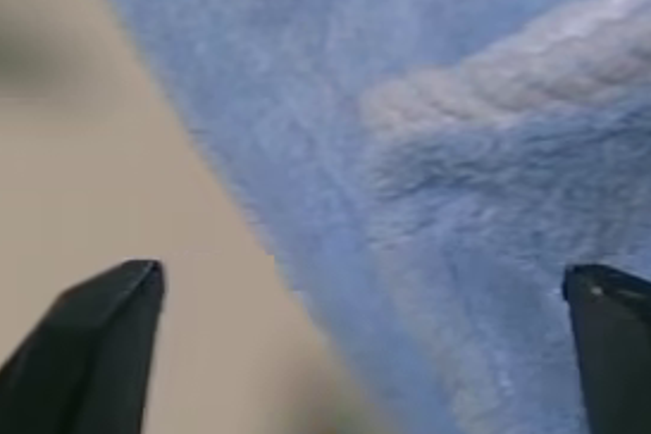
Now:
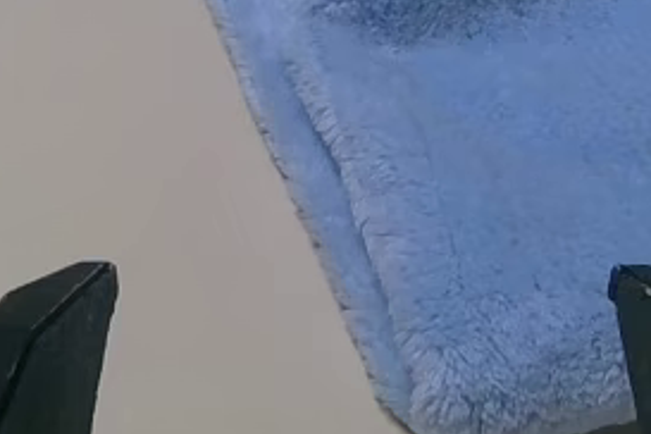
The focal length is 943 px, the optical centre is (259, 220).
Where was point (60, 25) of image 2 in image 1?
hidden
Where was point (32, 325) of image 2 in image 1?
on the gripper
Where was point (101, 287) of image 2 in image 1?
on the gripper
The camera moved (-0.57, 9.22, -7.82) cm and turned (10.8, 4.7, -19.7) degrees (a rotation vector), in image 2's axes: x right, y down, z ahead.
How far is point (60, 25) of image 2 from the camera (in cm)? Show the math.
In image 1: hidden, so can't triangulate
Depth by eye ≈ 22.0 cm
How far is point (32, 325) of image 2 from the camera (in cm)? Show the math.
In image 1: it moves with the camera, so can't triangulate
Depth by eye ≈ 9.6 cm
